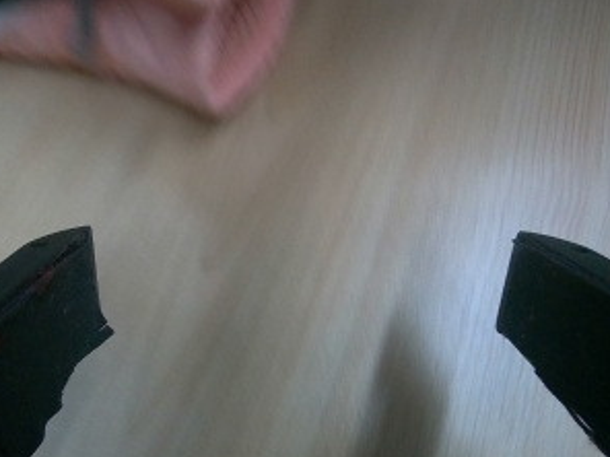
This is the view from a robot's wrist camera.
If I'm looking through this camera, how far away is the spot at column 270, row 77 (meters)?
That's 0.174 m.
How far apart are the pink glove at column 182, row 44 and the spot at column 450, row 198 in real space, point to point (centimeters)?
Around 10.6 cm.
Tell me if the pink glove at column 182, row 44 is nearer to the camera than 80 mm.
no
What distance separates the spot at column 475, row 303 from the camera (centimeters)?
Somewhere near 13.9 cm.
